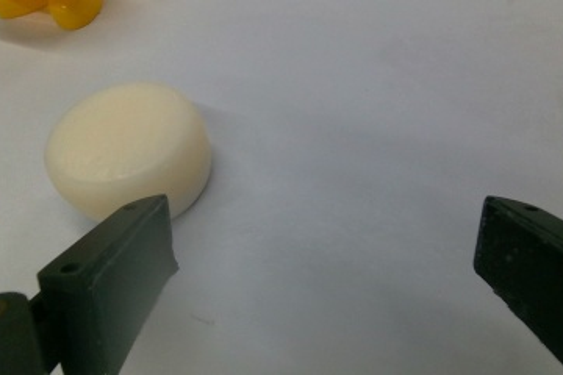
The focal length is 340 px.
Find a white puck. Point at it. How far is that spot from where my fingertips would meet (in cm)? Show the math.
Where the fingertips would meet: at (318, 207), depth ≈ 11.2 cm
White puck: at (129, 147), depth ≈ 13.6 cm
Ahead = object depth - fingertip depth = 13.6 - 11.2 = 2.4 cm
Right of the fingertips ≈ -7.4 cm
Down from the fingertips ≈ -2.2 cm
Total distance = √(ahead² + right² + down²) = √(2.4² + (-7.4)² + (-2.2)²) = 8.1 cm
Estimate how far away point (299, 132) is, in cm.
18.1
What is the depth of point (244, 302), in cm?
13.7
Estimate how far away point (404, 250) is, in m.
0.144
